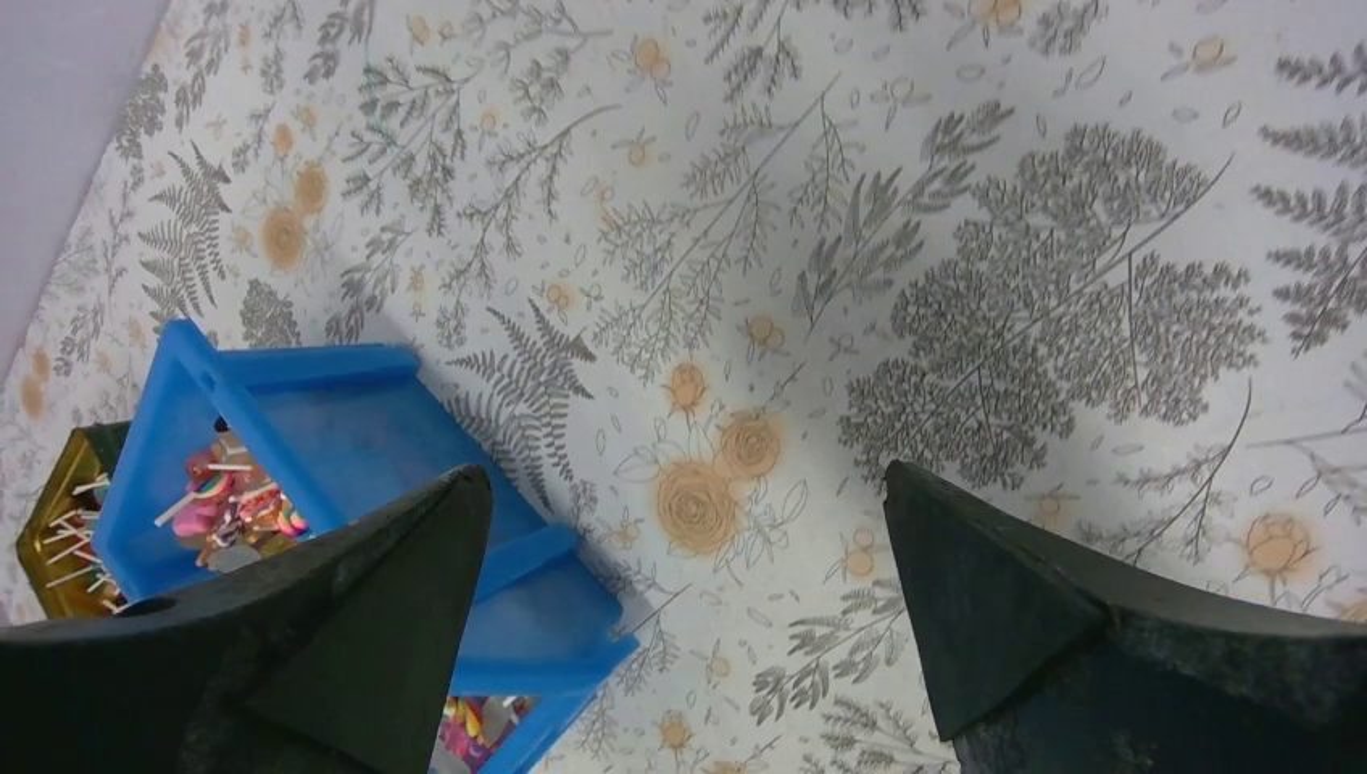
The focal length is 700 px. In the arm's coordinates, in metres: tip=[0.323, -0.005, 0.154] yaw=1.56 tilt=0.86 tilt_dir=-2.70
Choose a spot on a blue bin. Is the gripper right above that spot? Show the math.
Blue bin: pixel (334, 415)
Going straight down, the gripper lands at: (860, 396)
Error right in the picture ≈ -0.229 m
Error up in the picture ≈ -0.012 m
Picture right, in the arm's axes = (cos(yaw), sin(yaw)) = (cos(1.56), sin(1.56)) = (0.011, 1.000)
Picture up, in the arm's axes = (-sin(yaw), cos(yaw)) = (-1.000, 0.011)
Move = error right × picture right + error up × picture up = -0.229 × (0.011, 1.000) + (-0.012) × (-1.000, 0.011) = (0.009, -0.229) m
Goal = tip + move = (0.323, -0.005) + (0.009, -0.229) = (0.332, -0.234) m
Distance to move = √(0.009² + (-0.229)²) = 0.229 m
Lined up (within 0.02 m)? 0.229 ≥ 0.02, so no
